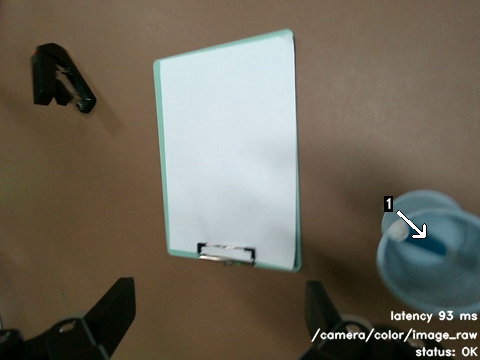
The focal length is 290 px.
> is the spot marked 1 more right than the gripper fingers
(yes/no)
yes
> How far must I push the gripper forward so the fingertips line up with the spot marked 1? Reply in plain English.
103 mm more.
